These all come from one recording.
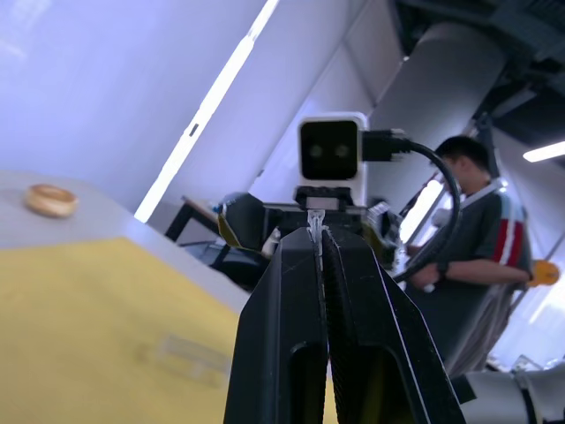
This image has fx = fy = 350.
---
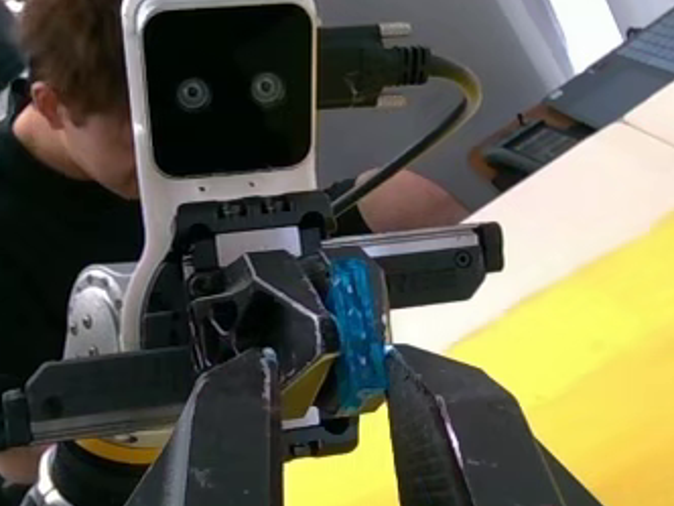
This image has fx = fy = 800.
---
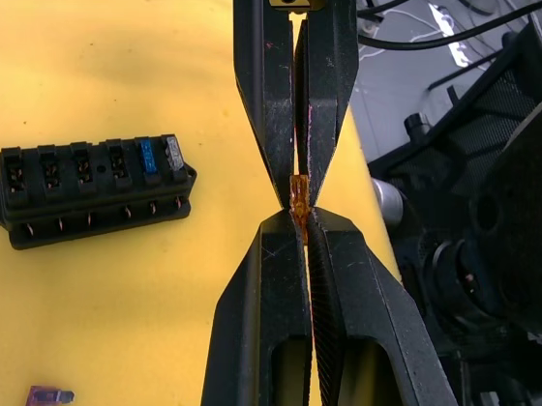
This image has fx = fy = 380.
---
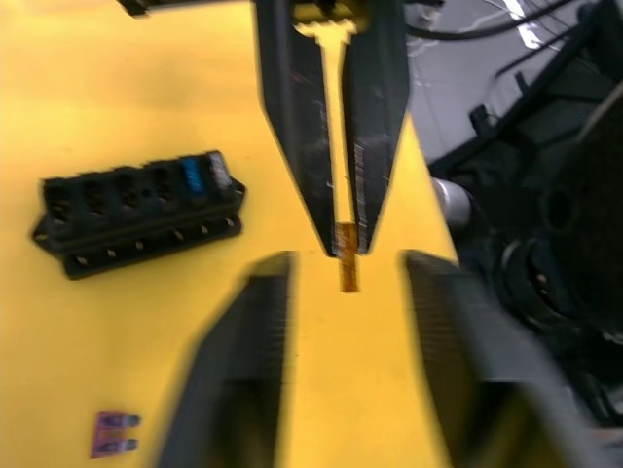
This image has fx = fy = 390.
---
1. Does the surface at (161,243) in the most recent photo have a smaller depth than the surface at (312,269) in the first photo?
No.
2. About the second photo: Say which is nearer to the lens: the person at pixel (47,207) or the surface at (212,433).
The surface at (212,433).
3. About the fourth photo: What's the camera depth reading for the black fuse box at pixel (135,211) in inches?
7.2 inches.
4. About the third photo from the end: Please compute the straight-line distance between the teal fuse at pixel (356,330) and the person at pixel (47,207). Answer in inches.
32.0 inches.
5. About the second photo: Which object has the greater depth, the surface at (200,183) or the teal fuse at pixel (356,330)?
The surface at (200,183).
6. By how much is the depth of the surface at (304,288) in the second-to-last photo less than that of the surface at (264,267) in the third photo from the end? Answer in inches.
2.8 inches.
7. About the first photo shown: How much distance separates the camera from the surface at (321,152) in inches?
9.4 inches.
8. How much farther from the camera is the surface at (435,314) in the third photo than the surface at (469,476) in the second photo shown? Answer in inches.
12.1 inches.
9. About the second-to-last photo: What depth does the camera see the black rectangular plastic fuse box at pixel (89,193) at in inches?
7.2 inches.
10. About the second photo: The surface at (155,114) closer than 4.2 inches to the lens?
No.
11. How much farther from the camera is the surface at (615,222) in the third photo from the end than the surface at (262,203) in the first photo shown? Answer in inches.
12.7 inches.
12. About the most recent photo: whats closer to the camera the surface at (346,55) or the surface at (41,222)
The surface at (346,55).
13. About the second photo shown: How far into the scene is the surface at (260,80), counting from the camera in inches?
7.9 inches.
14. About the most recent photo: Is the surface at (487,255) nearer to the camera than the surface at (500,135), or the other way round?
The surface at (487,255).
